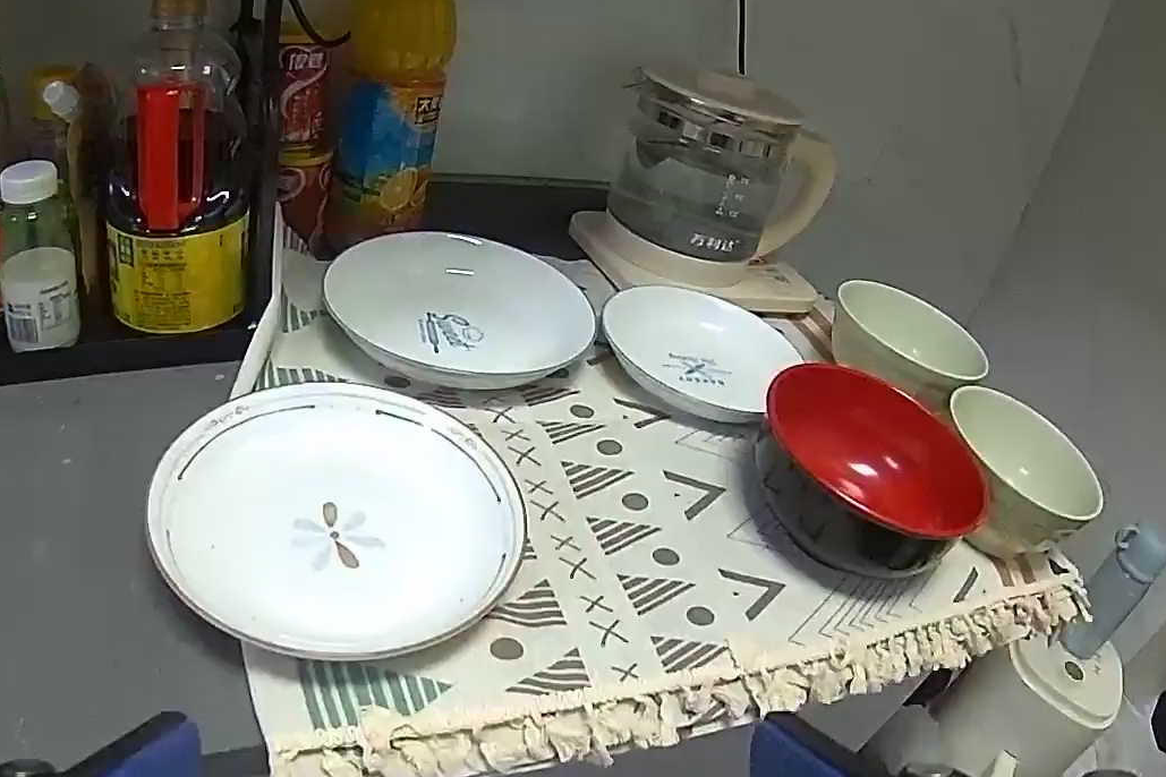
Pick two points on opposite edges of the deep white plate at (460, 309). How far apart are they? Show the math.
Physical size ≈ 20.0 cm
Edge pixels: (322, 291), (595, 333)
Size in the image = sqrt((595 - 322)^2 + (333 - 291)^2) = 276 px
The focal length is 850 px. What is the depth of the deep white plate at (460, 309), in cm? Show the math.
Distance = focal length * physical size / size in the image = 850 * 20.0 / 276 = 61.6 cm
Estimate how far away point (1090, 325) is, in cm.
99.3
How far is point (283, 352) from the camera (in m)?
0.578
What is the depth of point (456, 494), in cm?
48.4
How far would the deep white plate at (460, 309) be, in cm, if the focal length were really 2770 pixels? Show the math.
Distance = focal length * physical size / size in the image = 2770 * 20.0 / 276 = 200.7 cm
